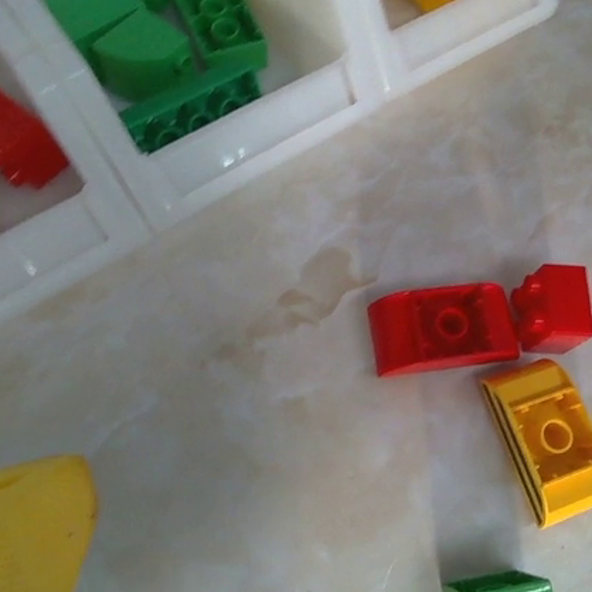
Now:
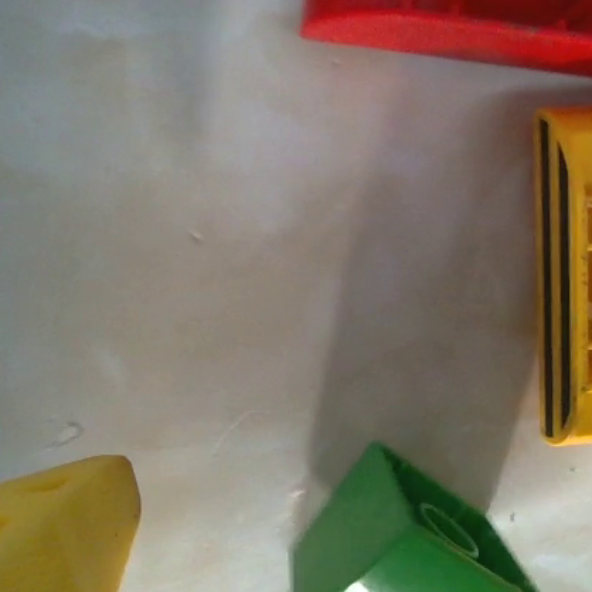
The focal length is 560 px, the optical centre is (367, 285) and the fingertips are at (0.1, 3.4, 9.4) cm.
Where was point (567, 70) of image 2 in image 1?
[485, 362]
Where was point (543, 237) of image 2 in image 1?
[501, 429]
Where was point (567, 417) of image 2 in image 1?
[540, 504]
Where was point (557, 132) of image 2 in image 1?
[490, 387]
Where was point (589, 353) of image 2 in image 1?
[538, 469]
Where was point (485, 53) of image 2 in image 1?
[452, 365]
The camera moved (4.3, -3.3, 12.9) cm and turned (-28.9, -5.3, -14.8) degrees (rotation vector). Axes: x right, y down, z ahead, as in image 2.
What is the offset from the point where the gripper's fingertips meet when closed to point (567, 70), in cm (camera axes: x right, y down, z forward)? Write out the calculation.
Same point in image 1: (485, 362)
Lens distortion: small, but there's too little parallax to triangulate reliably
Depth by eye ~ 9.9 cm
Right of the camera = (x - centre x) * depth / focal length = (567 - 367) * 9.9 / 560 = 3.5 cm
Down from the camera = (y - centre y) * depth / focal length = (70 - 285) * 9.9 / 560 = -3.8 cm
Offset = (right, down, depth) - fingertips = (3.5, -3.8, 9.9) - (0.1, 3.4, 9.4) = (3.4, -7.2, 0.5) cm
Is that point where the fingertips would close? no
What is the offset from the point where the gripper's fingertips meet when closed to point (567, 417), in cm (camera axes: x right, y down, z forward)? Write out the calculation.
Same point in image 1: (540, 504)
Lens distortion: small
Corrected for the turn = (540, 504) rotated by (28.9, 5.3, 14.8) degrees = (559, 257)
Parallax in y = 257 - 417 = -160 px
Pixels from centre = 257 - 285 = -28 px
Depth = (focal length * move down - pixels from centre * move ahead) / parallax = (560 * (-3.3) - (-28) * 12.9) / (-160) = (-1848 - (-361.2)) / (-160) = -1486.8 / (-160) = 9.3 cm
Right of the camera = (x - centre x) * depth / focal length = (567 - 367) * 9.3 / 560 = 3.3 cm
Down from the camera = (y - centre y) * depth / focal length = (417 - 285) * 9.3 / 560 = 2.2 cm
Offset = (right, down, depth) - fingertips = (3.3, 2.2, 9.3) - (0.1, 3.4, 9.4) = (3.2, -1.2, -0.1) cm
Is that point where the fingertips would close? maybe
